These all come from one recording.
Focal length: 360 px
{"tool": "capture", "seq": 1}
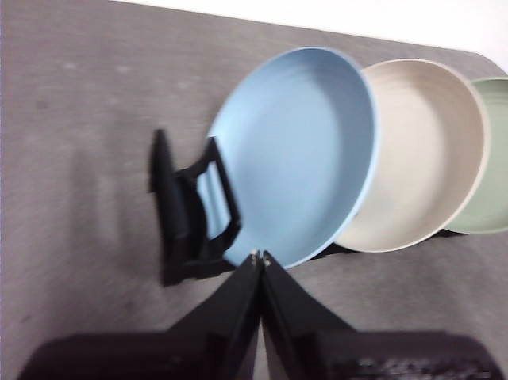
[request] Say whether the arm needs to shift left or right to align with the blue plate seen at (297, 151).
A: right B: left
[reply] A
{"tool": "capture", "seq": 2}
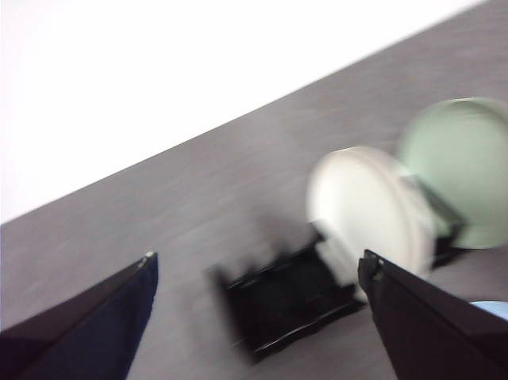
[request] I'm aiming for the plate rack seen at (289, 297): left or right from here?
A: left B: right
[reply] B
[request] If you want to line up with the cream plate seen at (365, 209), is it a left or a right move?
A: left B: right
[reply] B
